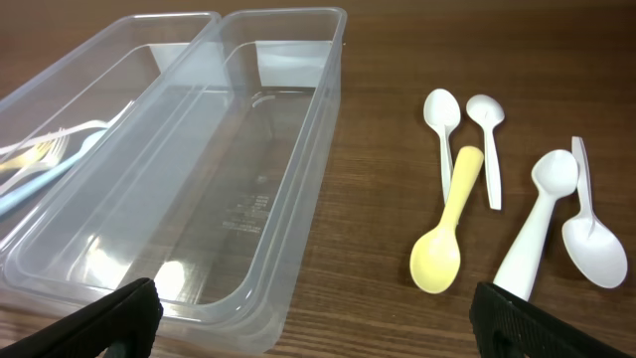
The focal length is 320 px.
**In this wrist-cam shot, is the yellow spoon at (435,250) on the left or the right side of the fingers?
1) right
2) left**
1) right

**side-to-side offset of the white fork at (47,163) from fingertips
1) 298 millimeters to the right
2) 298 millimeters to the left**
2) 298 millimeters to the left

**the white spoon at (592,245) less than 500 millimeters from the end effector fingertips
1) Yes
2) No**
1) Yes

**Estimate the distance from the camera to the yellow spoon at (435,250).
1) 153 millimeters
2) 231 millimeters**
2) 231 millimeters

